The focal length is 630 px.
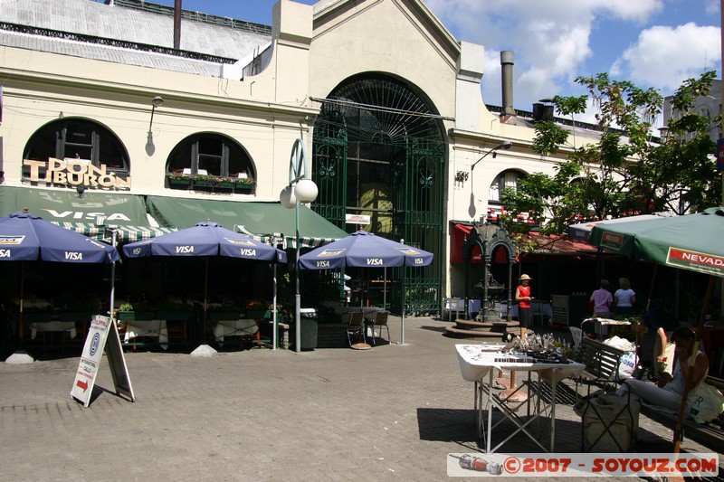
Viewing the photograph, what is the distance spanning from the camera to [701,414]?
239 inches

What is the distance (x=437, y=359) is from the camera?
1314 cm

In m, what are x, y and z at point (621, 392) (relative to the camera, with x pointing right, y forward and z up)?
(2.69, 6.55, -1.57)

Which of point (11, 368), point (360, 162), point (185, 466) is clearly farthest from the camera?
point (360, 162)

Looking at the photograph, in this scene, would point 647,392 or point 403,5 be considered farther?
point 403,5

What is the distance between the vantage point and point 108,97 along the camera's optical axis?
1636 centimetres

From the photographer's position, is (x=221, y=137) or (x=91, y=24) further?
(x=91, y=24)

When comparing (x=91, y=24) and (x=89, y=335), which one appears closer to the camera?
(x=89, y=335)

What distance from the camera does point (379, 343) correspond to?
1561 cm

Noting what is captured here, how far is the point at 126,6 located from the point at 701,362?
26606 mm

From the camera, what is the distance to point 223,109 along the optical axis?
17.8 m

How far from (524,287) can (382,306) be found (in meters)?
5.89

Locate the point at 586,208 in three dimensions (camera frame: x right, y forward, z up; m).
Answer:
(5.52, 15.53, 0.80)

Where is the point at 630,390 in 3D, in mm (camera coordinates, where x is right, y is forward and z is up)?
(2794, 6590, -1555)

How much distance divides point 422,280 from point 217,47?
12810 mm

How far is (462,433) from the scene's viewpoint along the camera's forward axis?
723 centimetres

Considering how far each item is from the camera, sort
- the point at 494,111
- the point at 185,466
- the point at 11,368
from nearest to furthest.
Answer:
1. the point at 185,466
2. the point at 11,368
3. the point at 494,111

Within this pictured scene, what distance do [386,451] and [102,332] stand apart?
4.36 meters

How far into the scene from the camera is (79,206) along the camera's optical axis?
1484 centimetres

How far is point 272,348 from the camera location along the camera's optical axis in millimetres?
14023

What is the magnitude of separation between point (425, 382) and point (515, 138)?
14.8m

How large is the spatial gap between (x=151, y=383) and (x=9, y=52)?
9.96 m

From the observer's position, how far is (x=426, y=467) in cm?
604
